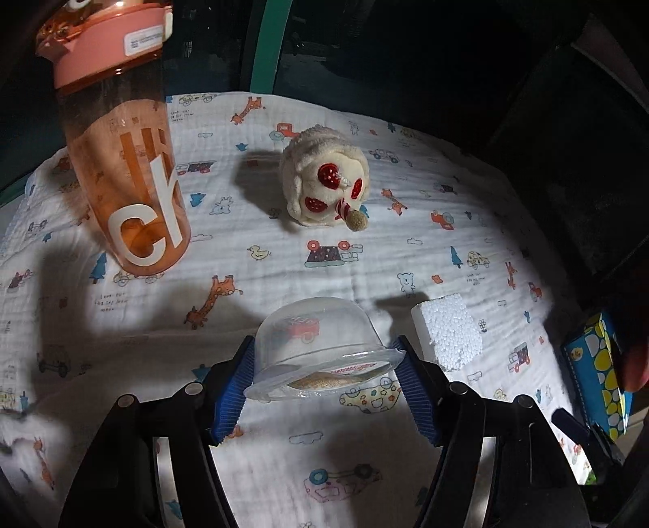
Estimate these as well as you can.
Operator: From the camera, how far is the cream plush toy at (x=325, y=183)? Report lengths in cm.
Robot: About 18.8 centimetres
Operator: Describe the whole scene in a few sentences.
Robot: A black gripper with blue pads reaches over a white cloth printed with giraffes, cars, trees and other small pictures. A clear plastic cup sits between the jaws, with a white block, a cream fuzzy toy and a tinted bottle with a pink lid around it. The surroundings are dark, and a blue and yellow item is at the right edge.
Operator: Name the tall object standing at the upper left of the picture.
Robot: It is a tinted drink bottle with a pink lid.
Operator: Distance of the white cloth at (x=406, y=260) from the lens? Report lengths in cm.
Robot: About 24.8 centimetres
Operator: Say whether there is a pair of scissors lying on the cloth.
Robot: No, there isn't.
